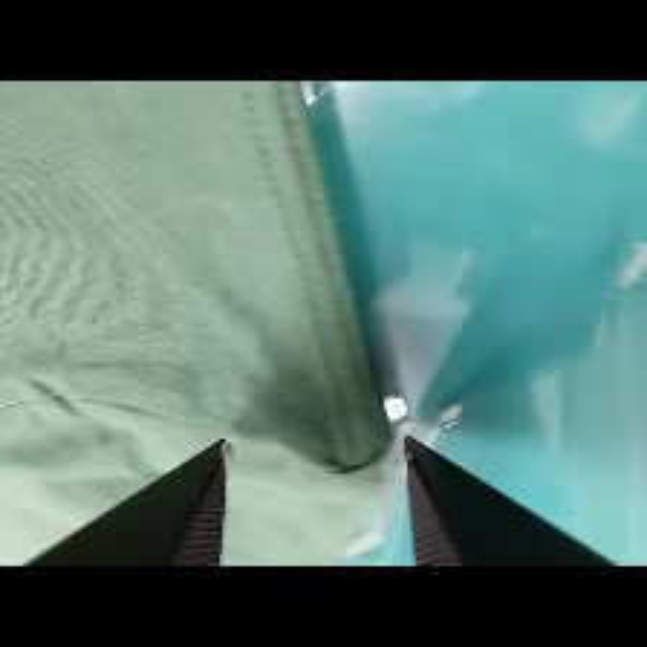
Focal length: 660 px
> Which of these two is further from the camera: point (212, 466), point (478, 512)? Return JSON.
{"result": "point (212, 466)"}
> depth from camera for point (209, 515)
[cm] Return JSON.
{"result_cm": 14.5}
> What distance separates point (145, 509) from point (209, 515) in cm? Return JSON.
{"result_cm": 2.4}
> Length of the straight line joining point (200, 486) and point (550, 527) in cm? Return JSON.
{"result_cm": 6.8}
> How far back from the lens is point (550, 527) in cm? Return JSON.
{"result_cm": 11.5}
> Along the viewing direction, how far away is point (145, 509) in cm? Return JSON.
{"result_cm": 12.5}
